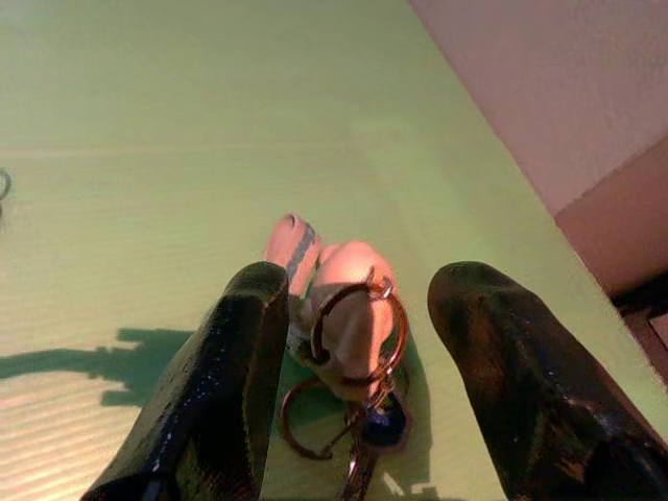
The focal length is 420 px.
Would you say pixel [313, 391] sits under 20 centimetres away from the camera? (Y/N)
Y

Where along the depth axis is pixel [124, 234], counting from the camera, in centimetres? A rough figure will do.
13 centimetres

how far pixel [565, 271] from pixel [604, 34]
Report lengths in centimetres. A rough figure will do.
10 centimetres

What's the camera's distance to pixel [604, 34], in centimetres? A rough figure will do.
18 centimetres

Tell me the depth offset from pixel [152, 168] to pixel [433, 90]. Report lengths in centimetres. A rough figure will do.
9 centimetres

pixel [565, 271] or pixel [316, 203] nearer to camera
Pixel [316, 203]

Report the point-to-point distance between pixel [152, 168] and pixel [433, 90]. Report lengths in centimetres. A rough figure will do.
16 centimetres

